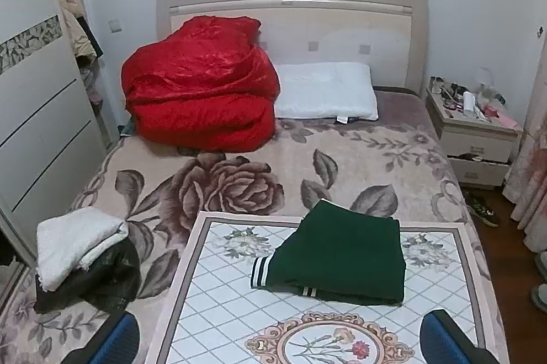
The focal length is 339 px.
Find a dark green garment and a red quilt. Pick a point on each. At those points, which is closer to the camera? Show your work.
Dark green garment: at (341, 255), depth: about 79.6 cm
Red quilt: at (200, 87), depth: about 111.9 cm
Depths: 79.6 < 111.9
Answer: dark green garment
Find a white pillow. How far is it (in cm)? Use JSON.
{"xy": [327, 92], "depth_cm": 138.8}
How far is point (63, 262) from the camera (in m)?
0.745
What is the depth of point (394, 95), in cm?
150.3
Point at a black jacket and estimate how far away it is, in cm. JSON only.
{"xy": [86, 263], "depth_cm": 77.1}
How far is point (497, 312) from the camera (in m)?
0.665
